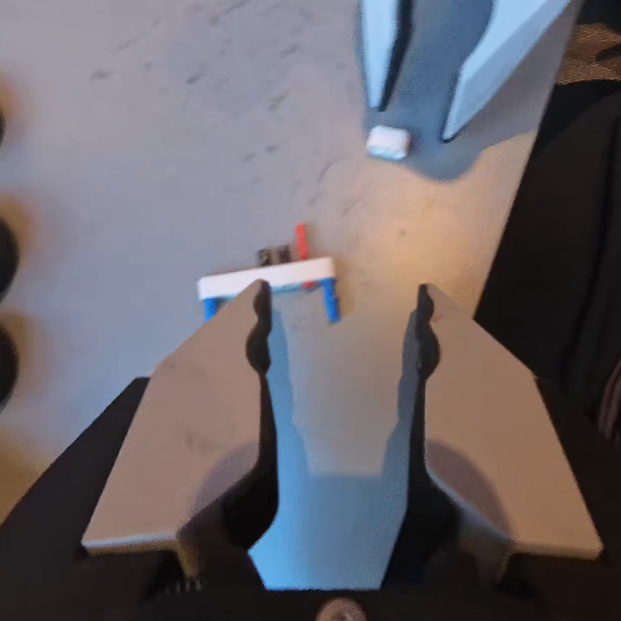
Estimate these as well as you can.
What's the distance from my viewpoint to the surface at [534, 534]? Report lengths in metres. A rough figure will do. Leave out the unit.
0.06
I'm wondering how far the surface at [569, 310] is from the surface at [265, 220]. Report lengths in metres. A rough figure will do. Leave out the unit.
0.18
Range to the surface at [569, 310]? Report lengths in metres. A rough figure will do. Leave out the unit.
0.24
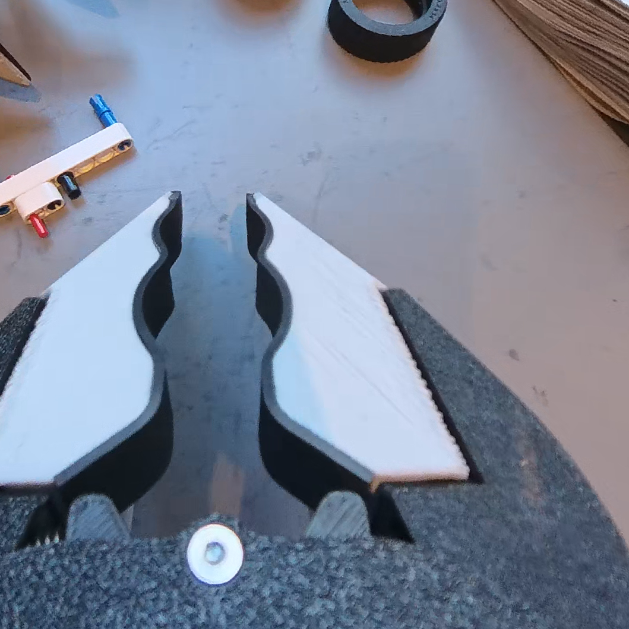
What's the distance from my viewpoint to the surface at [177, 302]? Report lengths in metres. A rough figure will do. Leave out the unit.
0.15
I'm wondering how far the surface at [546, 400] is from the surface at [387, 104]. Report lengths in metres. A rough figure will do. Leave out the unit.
0.11
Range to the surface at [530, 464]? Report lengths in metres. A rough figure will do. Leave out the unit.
0.08
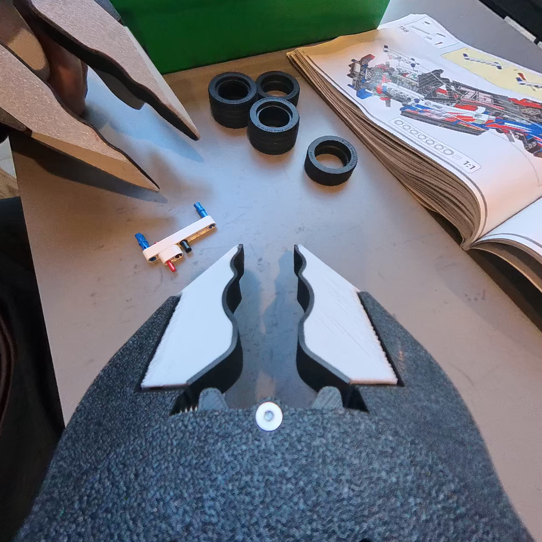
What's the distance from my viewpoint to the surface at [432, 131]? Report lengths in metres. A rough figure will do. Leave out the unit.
0.19
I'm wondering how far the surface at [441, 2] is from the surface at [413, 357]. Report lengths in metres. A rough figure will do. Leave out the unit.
0.49
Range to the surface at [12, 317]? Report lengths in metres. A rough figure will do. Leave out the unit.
0.22
